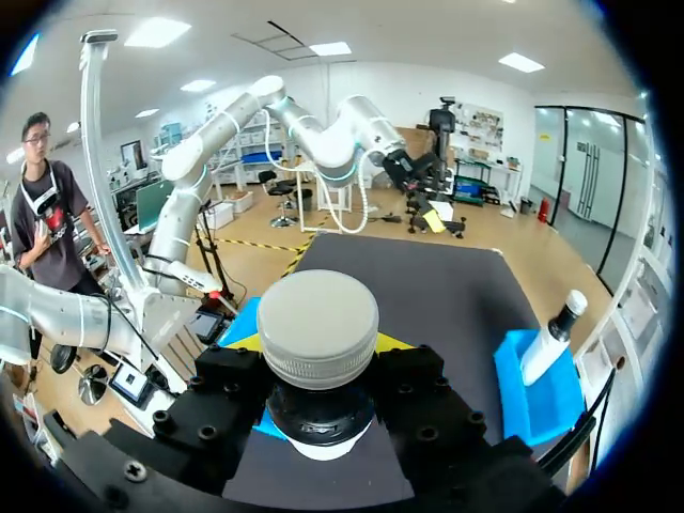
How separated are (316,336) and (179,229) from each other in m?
0.625

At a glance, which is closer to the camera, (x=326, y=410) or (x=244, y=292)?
(x=326, y=410)

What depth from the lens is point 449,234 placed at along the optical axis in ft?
7.989

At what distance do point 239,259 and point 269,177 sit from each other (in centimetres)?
112.4

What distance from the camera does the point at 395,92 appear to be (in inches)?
132.07

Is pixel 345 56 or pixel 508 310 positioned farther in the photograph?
pixel 345 56

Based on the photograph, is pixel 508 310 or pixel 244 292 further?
pixel 244 292

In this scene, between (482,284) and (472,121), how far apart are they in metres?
4.438

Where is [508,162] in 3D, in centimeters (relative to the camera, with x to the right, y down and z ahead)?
(368.9, -180.1, 331.7)

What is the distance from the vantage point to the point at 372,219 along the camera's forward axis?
2.852 metres

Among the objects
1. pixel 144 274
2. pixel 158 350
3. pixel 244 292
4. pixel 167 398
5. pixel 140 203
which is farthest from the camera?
pixel 244 292

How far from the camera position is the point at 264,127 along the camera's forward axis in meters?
3.916

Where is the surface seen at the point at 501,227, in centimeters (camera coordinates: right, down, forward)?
(251.7, -33.7, 259.0)

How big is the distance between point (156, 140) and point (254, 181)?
3538mm

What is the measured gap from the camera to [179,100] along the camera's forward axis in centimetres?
398.8

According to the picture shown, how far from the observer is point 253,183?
14.719ft

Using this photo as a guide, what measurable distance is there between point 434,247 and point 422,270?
6.24 inches

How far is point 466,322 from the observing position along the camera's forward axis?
16.60 inches

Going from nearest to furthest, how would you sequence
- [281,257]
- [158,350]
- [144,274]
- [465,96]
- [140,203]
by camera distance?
1. [158,350]
2. [144,274]
3. [140,203]
4. [281,257]
5. [465,96]

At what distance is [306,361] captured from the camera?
0.063 meters

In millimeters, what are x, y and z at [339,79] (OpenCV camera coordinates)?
(192, -3288, 3449)

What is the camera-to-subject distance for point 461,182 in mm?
3424

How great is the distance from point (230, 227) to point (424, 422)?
2985 millimetres
